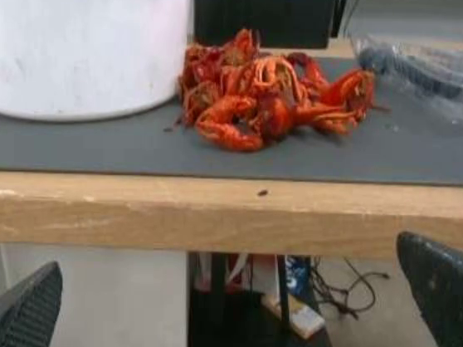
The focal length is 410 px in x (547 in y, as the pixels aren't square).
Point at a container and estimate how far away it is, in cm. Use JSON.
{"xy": [73, 37], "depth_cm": 28.5}
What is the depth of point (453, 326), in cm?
9.3
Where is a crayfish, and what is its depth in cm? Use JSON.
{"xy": [233, 119], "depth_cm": 27.2}
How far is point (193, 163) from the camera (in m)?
0.26
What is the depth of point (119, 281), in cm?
102.8
